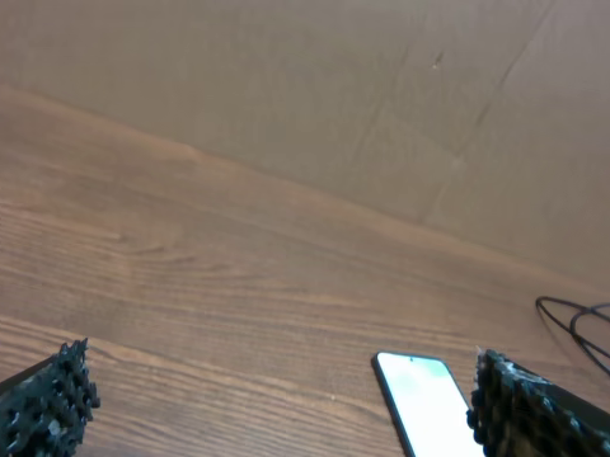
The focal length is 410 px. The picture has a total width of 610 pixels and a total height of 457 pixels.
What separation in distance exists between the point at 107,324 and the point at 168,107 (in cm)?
37.4

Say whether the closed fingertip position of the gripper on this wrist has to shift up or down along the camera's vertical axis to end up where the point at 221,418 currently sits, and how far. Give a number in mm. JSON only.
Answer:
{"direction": "down", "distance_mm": 89}

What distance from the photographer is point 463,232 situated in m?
0.696

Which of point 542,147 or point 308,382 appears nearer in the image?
point 308,382

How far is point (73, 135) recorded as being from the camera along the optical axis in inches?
19.34

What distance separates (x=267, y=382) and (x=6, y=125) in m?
0.420

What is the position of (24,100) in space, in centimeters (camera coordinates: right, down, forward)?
(-36.6, -16.7, 51.9)

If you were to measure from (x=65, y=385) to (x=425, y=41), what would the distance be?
0.584 m

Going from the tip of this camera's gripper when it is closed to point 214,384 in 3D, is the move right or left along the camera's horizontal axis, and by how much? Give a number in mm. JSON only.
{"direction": "left", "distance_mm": 58}

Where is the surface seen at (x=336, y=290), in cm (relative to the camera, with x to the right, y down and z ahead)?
(3.2, 6.4, 43.1)

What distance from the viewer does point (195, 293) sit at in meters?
0.348

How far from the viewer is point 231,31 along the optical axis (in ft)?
1.746

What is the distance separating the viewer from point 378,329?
402 mm

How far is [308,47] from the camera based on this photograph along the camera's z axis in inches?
21.56

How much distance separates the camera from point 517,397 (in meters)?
0.085

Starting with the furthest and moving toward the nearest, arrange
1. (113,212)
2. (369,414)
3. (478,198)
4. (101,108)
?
(478,198), (101,108), (113,212), (369,414)

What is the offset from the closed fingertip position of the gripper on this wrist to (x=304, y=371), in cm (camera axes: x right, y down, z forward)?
(0.4, 7.8, 22.8)

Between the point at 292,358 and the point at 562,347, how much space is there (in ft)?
1.235

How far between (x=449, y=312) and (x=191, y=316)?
0.981ft

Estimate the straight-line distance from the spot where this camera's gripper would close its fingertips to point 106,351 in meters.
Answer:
0.223

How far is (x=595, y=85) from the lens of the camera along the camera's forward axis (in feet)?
1.943

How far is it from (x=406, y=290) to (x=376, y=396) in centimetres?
17.7

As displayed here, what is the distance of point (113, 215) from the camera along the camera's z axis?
39.3 cm

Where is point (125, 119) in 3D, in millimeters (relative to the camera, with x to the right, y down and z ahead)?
(-257, -155, 576)

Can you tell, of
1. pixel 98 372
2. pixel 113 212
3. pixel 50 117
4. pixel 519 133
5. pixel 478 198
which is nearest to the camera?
pixel 98 372

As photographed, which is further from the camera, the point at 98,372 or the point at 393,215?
the point at 393,215

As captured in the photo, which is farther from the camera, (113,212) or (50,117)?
(50,117)
